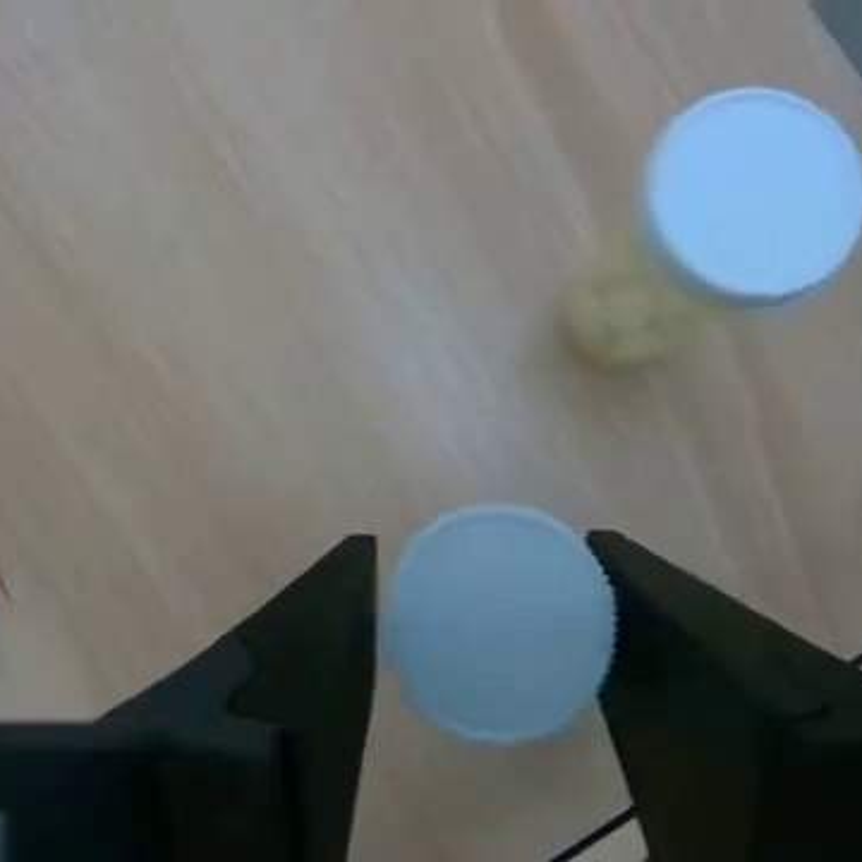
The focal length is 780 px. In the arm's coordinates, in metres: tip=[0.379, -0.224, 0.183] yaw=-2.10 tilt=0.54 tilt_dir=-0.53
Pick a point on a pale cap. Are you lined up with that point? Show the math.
Pale cap: at (489, 626)
Where the gripper would land: (480, 567)
Offset right in the image ≈ -0.002 m
Offset up in the image ≈ -0.006 m
Image right, in the arm's axes = (cos(yaw), sin(yaw)) = (cos(-2.10), sin(-2.10)) = (-0.505, -0.863)
Image up, in the arm's axes = (-sin(yaw), cos(yaw)) = (0.863, -0.505)
Move = offset right × image right + offset up × image up = -0.002 × (-0.505, -0.863) + (-0.006) × (0.863, -0.505) = (-0.004, 0.005) m
Target = tip + move = (0.379, -0.224) + (-0.004, 0.005) = (0.375, -0.219) m
Distance to move = √((-0.004)² + 0.005²) = 0.006 m
Lined up (within 0.02 m)? 0.006 < 0.02, so yes
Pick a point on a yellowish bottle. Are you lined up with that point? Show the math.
Yellowish bottle: at (755, 197)
Where the gripper would land: (480, 567)
Offset right in the image ≈ 0.031 m
Offset up in the image ≈ 0.042 m
Image right, in the arm's axes = (cos(yaw), sin(yaw)) = (cos(-2.10), sin(-2.10)) = (-0.505, -0.863)
Image up, in the arm's axes = (-sin(yaw), cos(yaw)) = (0.863, -0.505)
Move = offset right × image right + offset up × image up = 0.031 × (-0.505, -0.863) + 0.042 × (0.863, -0.505) = (0.021, -0.048) m
Target = tip + move = (0.379, -0.224) + (0.021, -0.048) = (0.400, -0.272) m
Distance to move = √(0.021² + (-0.048)²) = 0.052 m
Lined up (within 0.02 m)? 0.052 ≥ 0.02, so no
